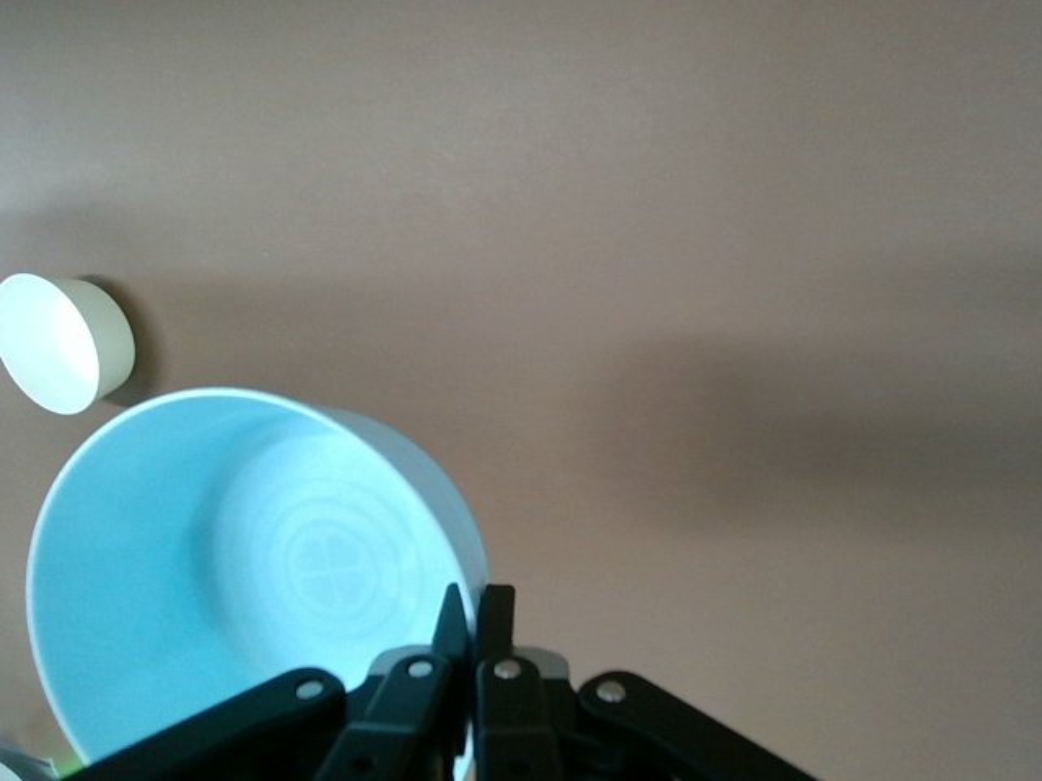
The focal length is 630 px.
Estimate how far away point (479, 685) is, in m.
0.112
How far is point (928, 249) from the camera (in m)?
0.331
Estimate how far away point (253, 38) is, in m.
0.422
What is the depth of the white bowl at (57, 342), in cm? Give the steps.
Physical span ≈ 11.8 cm
Opposite edges: (68, 279), (68, 414)
Apparent span = 414 − 279 = 135 px
Depth = focal length × physical span ÷ apparent span = 630 × 11.8 ÷ 135 = 55.1 cm
